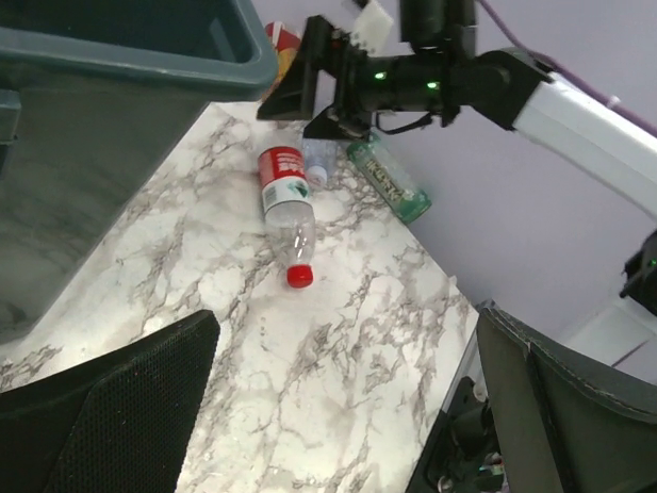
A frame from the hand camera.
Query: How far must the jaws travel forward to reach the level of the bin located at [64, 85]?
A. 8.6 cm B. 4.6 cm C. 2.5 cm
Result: B
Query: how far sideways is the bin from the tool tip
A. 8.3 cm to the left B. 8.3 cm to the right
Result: A
